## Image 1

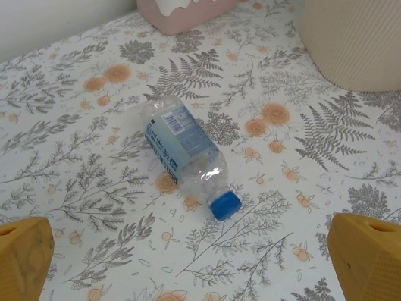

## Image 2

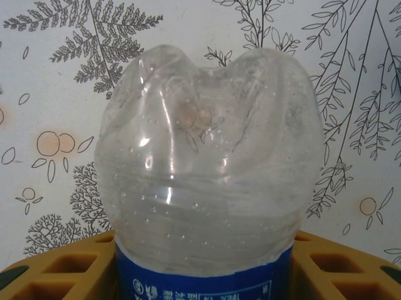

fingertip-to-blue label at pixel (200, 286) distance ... 4cm
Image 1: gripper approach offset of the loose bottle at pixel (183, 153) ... 22cm
